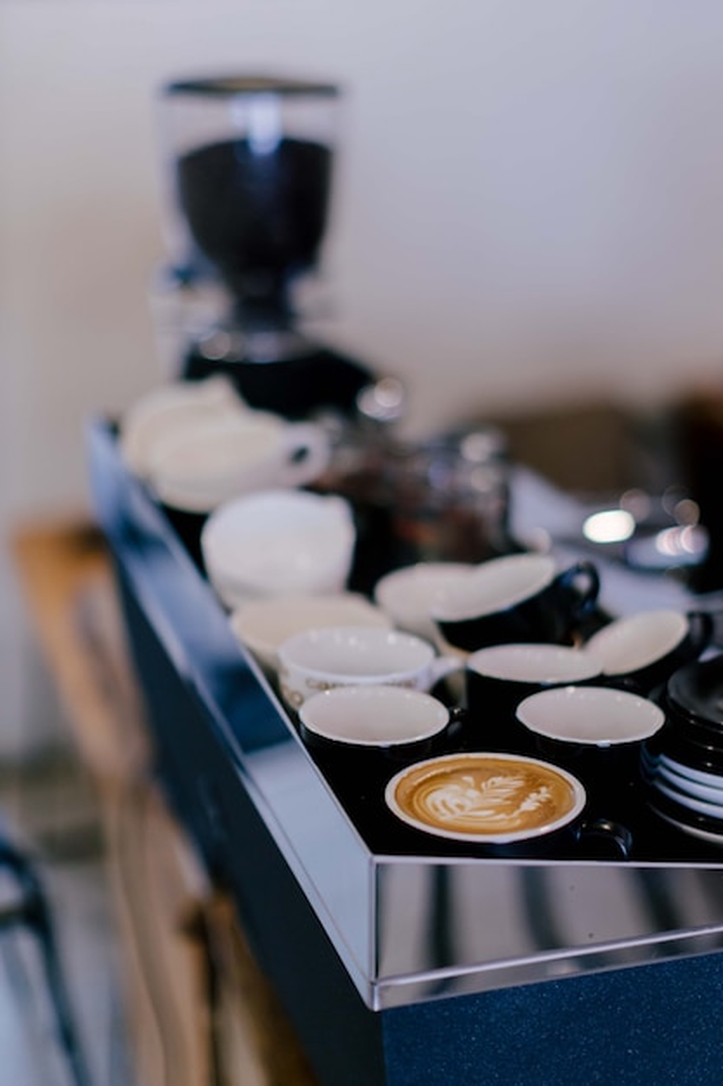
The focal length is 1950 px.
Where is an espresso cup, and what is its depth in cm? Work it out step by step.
Pixel: (358, 661)
Opposite edges: (278, 665), (456, 658)
Span in pixels = √((456 − 278)² + (665 − 658)²) = 178 px
Real span ≈ 10.6 cm
Distance = focal length × real span / span in pixels = 1950 × 10.6 / 178 = 116.1 cm
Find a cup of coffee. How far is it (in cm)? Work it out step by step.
Pixel: (488, 800)
Opposite edges: (385, 793), (583, 807)
Span in pixels = √((583 − 385)² + (807 − 793)²) = 198 px
Real span ≈ 10.3 cm
Distance = focal length × real span / span in pixels = 1950 × 10.3 / 198 = 101.4 cm
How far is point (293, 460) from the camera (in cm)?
148.4
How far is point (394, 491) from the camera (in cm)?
153.1
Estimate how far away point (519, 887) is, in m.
0.97
